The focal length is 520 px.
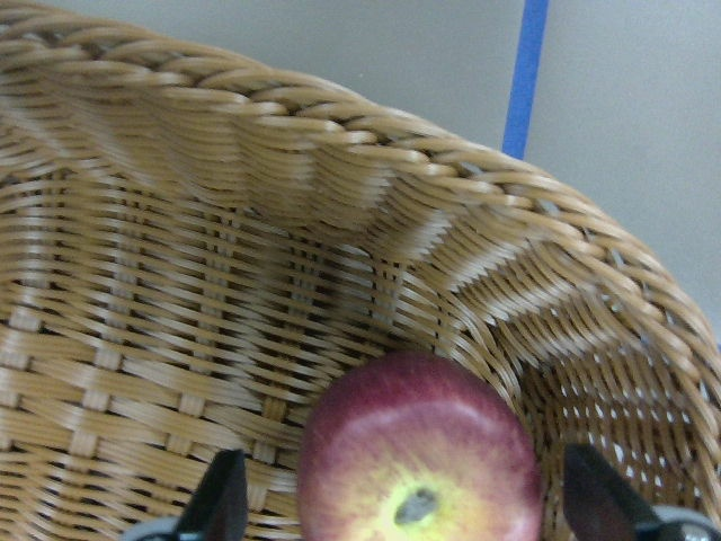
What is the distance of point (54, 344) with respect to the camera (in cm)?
19.8

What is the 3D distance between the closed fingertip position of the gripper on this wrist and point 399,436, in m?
0.007

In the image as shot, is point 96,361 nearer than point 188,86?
No

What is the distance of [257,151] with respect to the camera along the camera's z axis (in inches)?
6.37

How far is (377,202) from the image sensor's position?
0.568ft

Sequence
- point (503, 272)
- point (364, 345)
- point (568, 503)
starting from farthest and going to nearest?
1. point (364, 345)
2. point (503, 272)
3. point (568, 503)

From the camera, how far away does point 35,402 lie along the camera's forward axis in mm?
199

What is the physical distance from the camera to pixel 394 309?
8.20 inches

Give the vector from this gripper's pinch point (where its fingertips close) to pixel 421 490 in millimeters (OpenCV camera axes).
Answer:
(6, 10, 0)

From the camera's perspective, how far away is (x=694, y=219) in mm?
228

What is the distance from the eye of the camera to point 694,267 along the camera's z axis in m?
0.230

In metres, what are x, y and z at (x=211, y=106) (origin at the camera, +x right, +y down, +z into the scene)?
(-0.041, -0.045, 0.143)

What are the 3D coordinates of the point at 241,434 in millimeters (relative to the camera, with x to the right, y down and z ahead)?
(-47, 64, 205)

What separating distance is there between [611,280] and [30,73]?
17.6cm

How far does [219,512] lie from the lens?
4.70 inches

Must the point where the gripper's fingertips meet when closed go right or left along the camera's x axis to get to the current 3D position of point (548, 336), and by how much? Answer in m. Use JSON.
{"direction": "right", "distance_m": 0.057}

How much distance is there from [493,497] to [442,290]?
3.10 inches

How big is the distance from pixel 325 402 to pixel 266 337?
0.144 ft

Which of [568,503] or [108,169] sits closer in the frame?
[568,503]

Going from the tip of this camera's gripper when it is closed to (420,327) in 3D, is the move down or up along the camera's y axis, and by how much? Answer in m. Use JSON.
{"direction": "up", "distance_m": 0.035}

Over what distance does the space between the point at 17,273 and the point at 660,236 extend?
0.858ft

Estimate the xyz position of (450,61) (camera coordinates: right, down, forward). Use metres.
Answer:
(0.036, -0.085, 0.214)

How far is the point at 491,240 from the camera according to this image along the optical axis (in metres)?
0.169

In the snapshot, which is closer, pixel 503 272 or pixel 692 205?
pixel 503 272

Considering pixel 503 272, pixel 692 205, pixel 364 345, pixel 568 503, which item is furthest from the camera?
pixel 692 205

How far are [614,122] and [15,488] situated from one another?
0.931ft

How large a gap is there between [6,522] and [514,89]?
0.866ft
